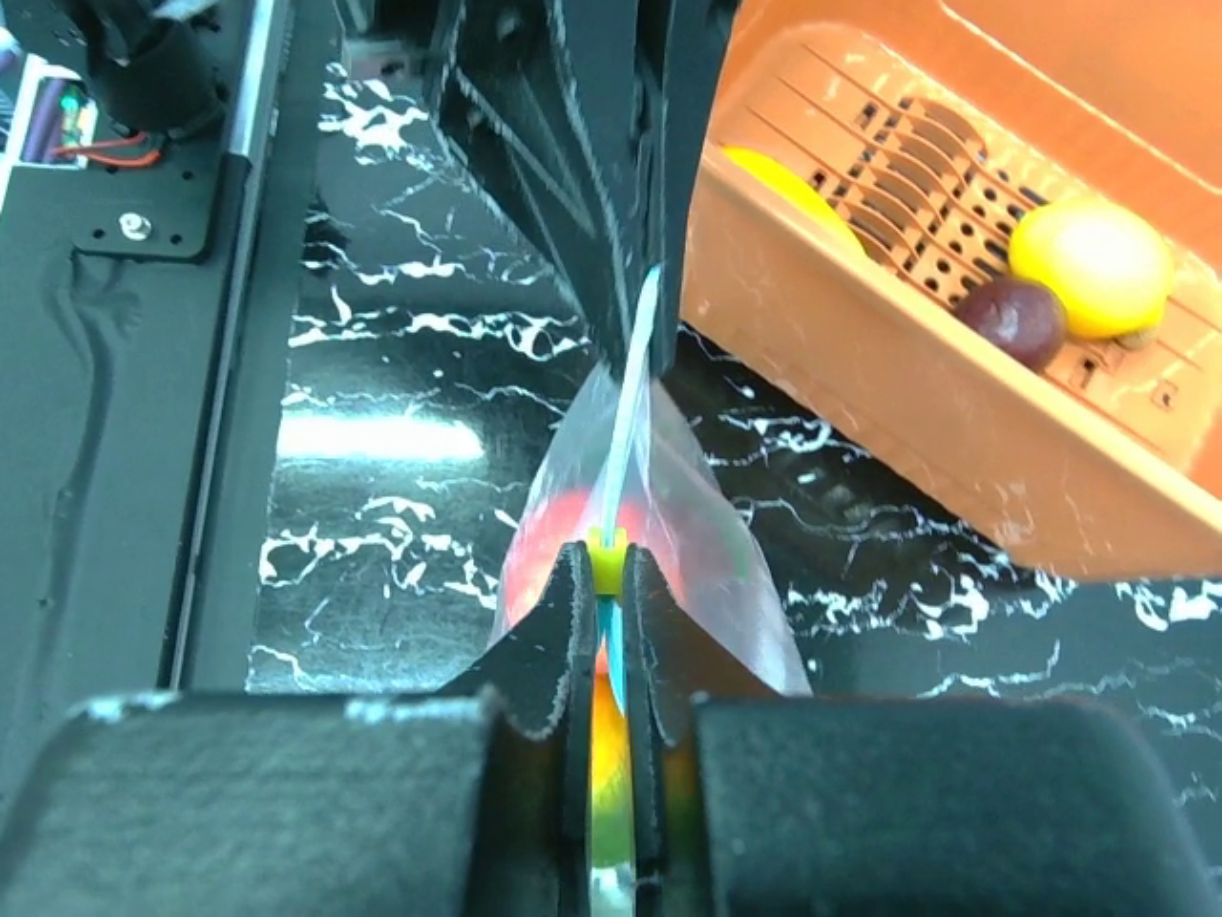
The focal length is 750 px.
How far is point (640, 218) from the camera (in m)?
0.160
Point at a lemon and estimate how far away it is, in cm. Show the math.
Location: (1104, 262)
Endpoints: (1042, 207), (1153, 325)
Span in the image = √((1153 − 1042)² + (325 − 207)²) = 162 px
Actual span ≈ 8.8 cm
Distance = focal length × actual span ÷ span in the image = 750 × 8.8 ÷ 162 = 40.7 cm
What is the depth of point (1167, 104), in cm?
41.3
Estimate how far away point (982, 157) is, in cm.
46.7
